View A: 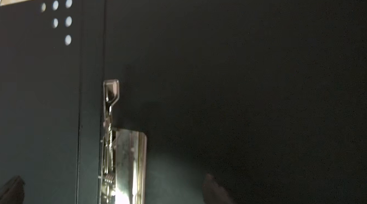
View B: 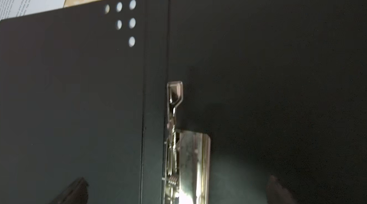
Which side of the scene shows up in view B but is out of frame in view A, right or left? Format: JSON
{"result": "left"}

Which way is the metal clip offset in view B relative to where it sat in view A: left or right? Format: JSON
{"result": "right"}

